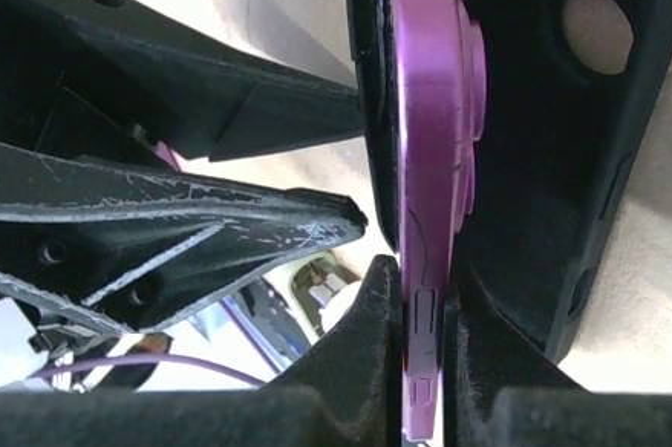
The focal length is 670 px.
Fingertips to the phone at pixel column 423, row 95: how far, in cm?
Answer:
7.8cm
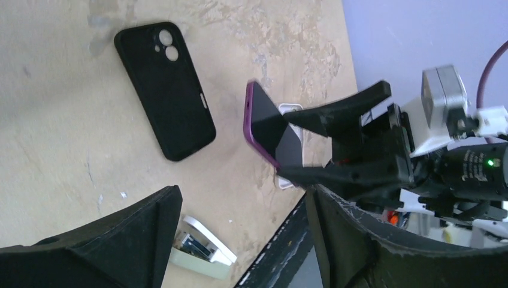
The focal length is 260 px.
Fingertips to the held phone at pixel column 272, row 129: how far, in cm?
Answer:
13.1cm
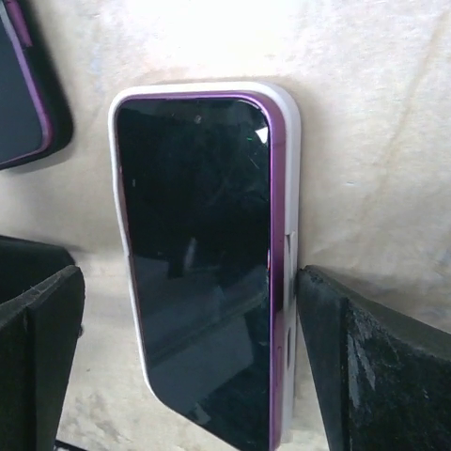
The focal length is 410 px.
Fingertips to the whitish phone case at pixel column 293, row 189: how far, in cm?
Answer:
4.8cm
